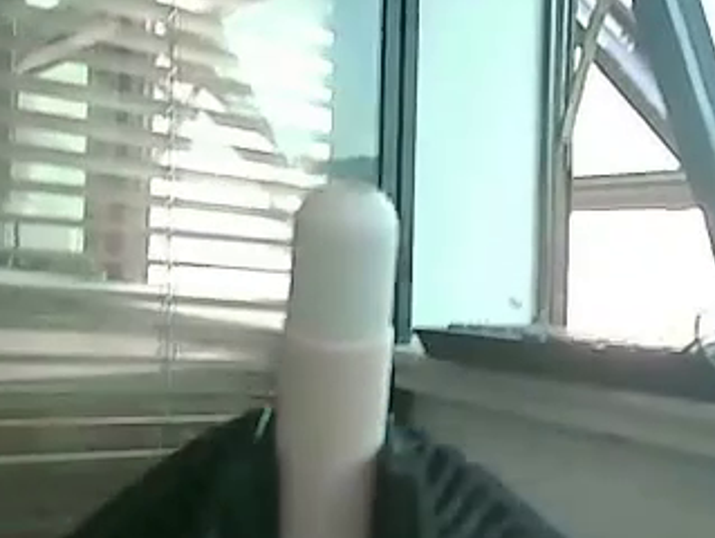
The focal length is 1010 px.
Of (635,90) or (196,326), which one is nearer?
(196,326)

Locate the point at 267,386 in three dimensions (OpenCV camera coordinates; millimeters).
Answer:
(-69, 91, 785)

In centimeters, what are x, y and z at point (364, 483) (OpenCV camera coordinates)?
(0.1, 2.6, 12.2)

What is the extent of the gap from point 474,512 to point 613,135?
4.158 feet

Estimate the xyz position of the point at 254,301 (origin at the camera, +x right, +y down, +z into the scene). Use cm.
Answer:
(-7.9, 2.5, 77.7)

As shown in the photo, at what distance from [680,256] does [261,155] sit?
59.1 cm

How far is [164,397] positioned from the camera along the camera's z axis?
73.5cm

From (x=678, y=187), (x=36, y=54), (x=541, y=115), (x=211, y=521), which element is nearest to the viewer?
(x=211, y=521)

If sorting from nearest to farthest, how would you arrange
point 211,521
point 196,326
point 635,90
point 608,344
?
point 211,521, point 608,344, point 196,326, point 635,90

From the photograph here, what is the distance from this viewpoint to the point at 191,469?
115mm

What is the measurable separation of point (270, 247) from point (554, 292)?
0.27 meters

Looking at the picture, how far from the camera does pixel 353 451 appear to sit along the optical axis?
0.393 ft

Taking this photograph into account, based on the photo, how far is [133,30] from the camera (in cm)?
71.6

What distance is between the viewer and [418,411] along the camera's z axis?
78.7 cm

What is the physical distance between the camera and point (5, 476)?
2.217 feet

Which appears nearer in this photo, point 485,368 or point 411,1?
point 485,368

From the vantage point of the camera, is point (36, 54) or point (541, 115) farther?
point (541, 115)

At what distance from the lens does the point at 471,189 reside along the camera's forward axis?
85.1 centimetres

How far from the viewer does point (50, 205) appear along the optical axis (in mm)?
685

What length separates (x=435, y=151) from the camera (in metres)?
0.83

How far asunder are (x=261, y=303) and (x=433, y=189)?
0.17 m

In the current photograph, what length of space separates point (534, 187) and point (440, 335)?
0.26 metres

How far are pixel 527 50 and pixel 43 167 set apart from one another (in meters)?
0.44
